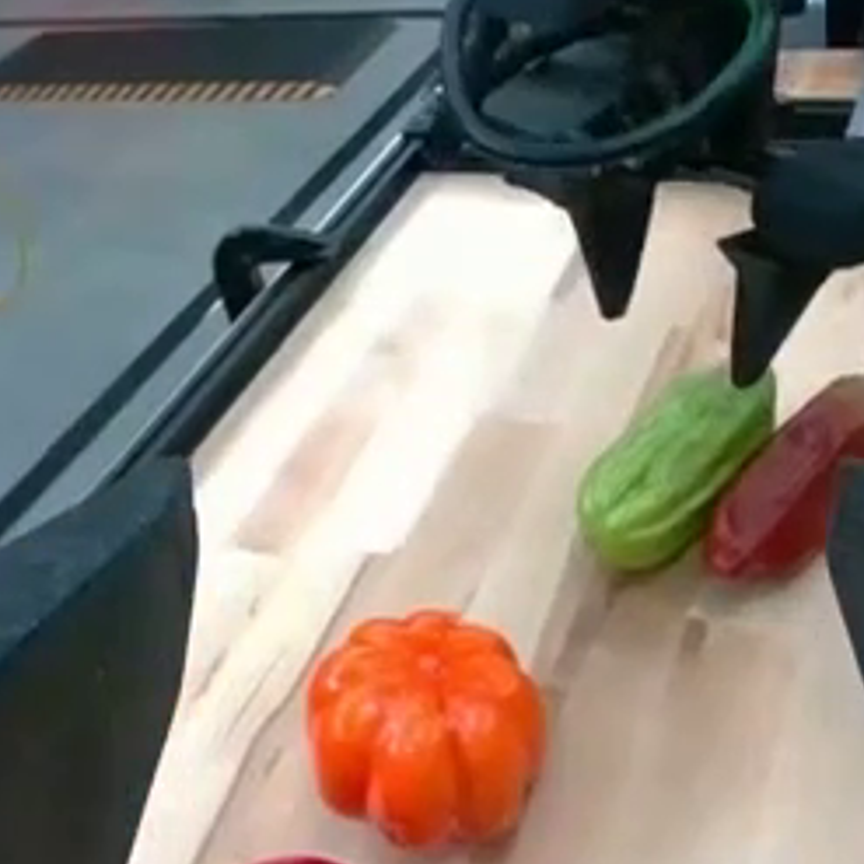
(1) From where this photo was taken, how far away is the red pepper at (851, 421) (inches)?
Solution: around 18.2 inches
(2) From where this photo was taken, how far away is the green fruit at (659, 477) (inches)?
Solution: around 17.7 inches
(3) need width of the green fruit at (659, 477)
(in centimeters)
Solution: around 4.3 centimeters
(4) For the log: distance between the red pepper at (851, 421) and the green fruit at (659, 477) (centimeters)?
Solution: around 8.6 centimeters
